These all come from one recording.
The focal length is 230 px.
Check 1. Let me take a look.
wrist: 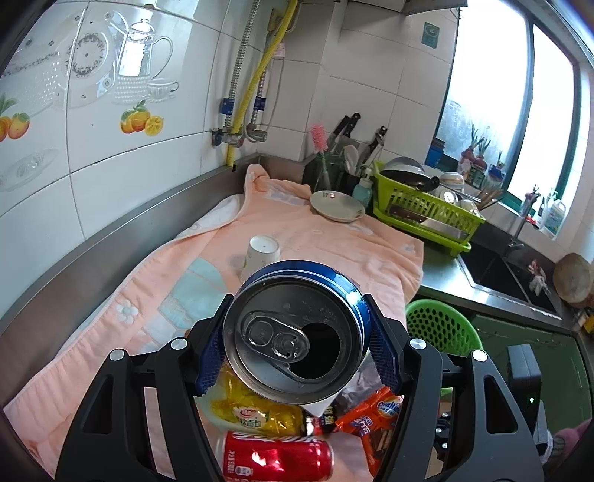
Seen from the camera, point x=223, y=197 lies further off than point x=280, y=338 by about 20.6 inches.
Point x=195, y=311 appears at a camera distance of 13.1 inches.
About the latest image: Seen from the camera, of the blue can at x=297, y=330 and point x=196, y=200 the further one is point x=196, y=200.
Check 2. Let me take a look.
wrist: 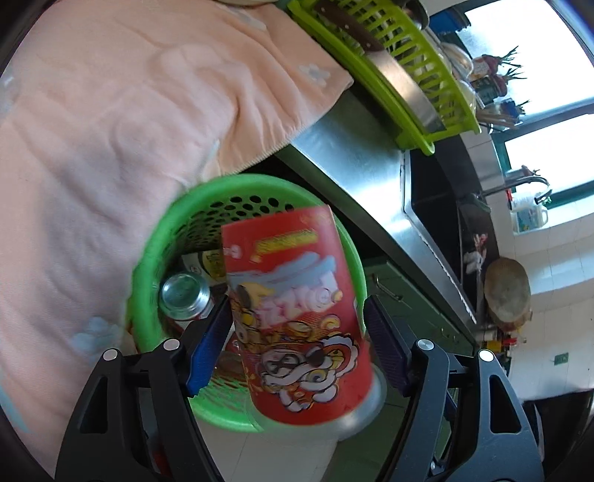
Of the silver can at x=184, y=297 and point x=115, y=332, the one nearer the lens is point x=115, y=332.
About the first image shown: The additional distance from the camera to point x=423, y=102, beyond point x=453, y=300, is 7.9 inches.
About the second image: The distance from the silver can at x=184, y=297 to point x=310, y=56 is 14.0 inches.
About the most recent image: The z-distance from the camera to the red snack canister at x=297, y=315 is 3.4 inches.
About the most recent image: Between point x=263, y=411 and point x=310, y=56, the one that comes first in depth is point x=263, y=411.
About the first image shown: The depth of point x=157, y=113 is 11.8 inches.
